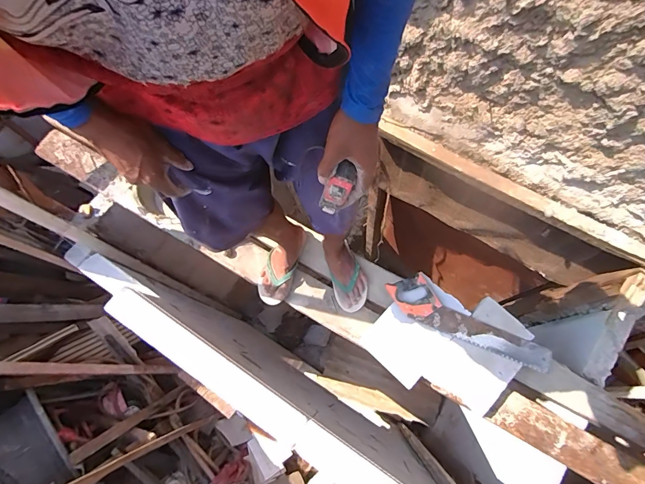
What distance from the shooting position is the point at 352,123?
19.38 inches

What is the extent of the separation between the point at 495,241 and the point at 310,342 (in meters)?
1.857

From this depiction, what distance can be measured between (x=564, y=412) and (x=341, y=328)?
0.737 m

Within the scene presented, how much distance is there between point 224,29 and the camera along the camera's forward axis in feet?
0.910

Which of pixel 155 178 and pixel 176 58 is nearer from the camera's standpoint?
pixel 176 58

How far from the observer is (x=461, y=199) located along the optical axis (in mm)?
1192

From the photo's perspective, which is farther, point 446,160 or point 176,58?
point 446,160

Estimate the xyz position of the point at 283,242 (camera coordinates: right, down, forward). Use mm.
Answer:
(-116, 1, 1190)

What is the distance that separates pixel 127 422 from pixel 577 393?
244.9cm

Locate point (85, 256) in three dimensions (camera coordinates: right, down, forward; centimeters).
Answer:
(-76.1, 4.7, 129.1)

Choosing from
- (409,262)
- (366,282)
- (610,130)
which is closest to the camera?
(610,130)

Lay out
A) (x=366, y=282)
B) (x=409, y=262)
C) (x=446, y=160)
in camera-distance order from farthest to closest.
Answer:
(x=409, y=262) → (x=366, y=282) → (x=446, y=160)

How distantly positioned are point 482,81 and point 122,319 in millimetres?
2582

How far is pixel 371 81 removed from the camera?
0.456 metres

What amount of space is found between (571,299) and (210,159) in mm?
1296

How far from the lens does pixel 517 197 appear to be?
38.74 inches

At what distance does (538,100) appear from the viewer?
78.7 centimetres

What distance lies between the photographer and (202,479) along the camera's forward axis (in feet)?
7.770

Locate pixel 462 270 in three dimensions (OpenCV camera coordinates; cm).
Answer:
(82.9, 16.6, 212.4)

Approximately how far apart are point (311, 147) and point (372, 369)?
7.849 feet

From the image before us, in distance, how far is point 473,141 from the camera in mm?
996

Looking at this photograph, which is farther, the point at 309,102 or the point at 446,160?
the point at 446,160

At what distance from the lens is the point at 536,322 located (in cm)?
166.8
